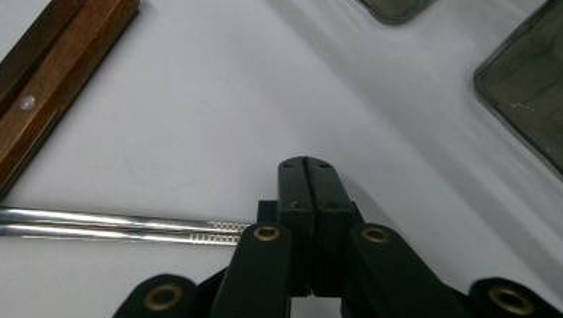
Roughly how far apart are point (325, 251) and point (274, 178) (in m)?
0.05

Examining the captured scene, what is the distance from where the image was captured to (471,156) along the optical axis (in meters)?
0.11

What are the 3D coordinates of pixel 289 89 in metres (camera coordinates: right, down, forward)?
(0.003, -0.027, 0.123)

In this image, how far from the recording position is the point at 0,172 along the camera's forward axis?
0.358 ft

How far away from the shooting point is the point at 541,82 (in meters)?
0.10

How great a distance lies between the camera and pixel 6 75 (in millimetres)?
119

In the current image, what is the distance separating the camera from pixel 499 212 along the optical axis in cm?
10.7

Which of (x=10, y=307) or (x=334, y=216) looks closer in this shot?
(x=334, y=216)

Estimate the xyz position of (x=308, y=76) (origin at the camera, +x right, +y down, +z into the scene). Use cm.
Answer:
(1.0, -3.2, 12.4)

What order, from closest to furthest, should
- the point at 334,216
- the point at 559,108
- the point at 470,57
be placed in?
the point at 334,216 → the point at 559,108 → the point at 470,57

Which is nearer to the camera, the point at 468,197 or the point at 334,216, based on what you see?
the point at 334,216

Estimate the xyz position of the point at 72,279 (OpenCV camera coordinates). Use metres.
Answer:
(-0.072, 0.041, 0.106)

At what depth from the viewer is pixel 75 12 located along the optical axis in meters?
0.13

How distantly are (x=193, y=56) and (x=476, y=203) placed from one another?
0.12m

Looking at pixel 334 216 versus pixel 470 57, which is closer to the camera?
pixel 334 216

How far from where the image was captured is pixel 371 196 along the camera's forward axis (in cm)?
11.0

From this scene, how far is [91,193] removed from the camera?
11.5 centimetres

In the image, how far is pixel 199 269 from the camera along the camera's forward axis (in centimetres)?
10.0

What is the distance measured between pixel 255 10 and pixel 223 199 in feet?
0.27

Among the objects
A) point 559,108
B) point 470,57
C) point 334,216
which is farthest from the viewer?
point 470,57

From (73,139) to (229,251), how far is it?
7.8 centimetres

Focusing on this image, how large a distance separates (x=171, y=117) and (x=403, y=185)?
0.09 meters

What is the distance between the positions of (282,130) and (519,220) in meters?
0.09
